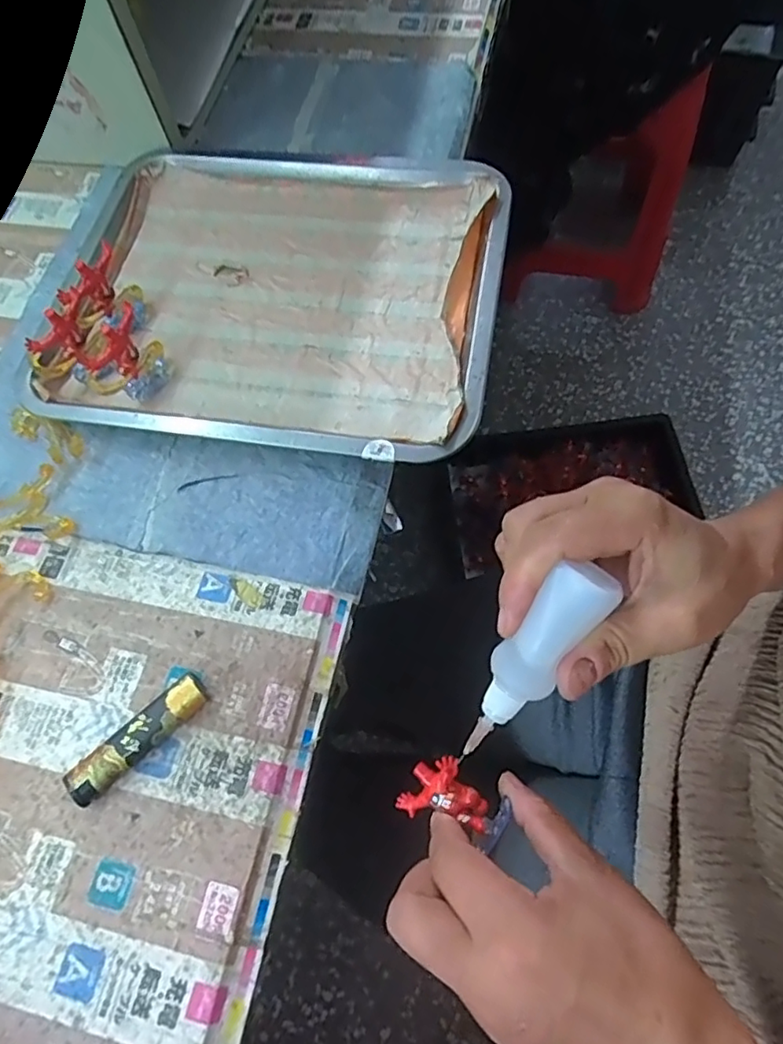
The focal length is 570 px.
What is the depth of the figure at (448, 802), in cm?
28.5
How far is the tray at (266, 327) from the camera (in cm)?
40.9
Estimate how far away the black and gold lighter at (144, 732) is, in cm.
30.0
